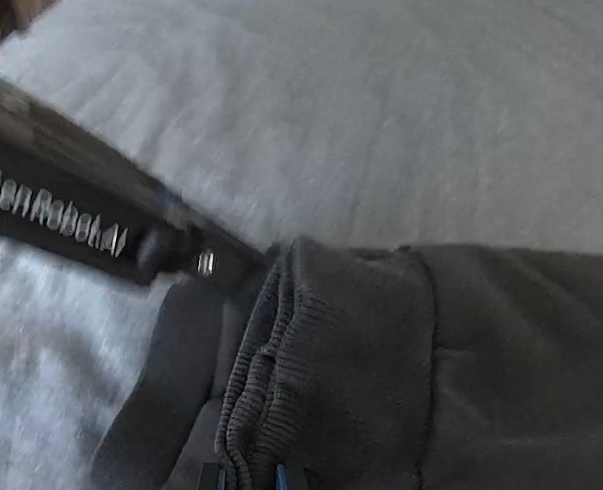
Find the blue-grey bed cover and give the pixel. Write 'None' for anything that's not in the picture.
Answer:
<392, 96>
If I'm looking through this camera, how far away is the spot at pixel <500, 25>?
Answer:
Estimated at 54.6 cm.
